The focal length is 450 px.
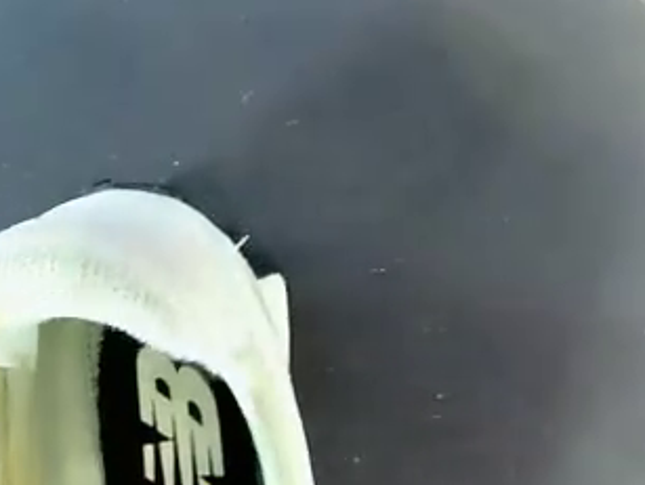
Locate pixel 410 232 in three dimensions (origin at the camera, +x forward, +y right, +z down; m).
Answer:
(0.196, 0.039, -0.005)

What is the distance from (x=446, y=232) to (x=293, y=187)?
7.3 cm

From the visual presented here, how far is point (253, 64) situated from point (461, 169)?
108 millimetres

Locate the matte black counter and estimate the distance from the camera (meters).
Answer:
(509, 234), 0.211 meters

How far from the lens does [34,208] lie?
157 millimetres

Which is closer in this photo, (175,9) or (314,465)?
(314,465)

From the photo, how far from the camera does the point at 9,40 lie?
0.551 feet

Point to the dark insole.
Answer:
(173, 412)

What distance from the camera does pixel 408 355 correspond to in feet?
0.608

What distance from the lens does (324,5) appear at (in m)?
0.210

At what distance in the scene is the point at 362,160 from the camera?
0.643ft

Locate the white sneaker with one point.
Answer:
(32, 420)

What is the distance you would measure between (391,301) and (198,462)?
0.347 feet

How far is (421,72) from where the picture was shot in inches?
8.48

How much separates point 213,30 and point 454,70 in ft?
0.408

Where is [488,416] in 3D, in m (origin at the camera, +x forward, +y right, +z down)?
(0.192, 0.083, 0.077)

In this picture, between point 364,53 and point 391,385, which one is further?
point 364,53

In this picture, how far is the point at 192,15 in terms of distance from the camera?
192 mm

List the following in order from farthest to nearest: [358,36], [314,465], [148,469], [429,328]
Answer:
1. [358,36]
2. [429,328]
3. [314,465]
4. [148,469]

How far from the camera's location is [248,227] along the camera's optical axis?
0.583 ft
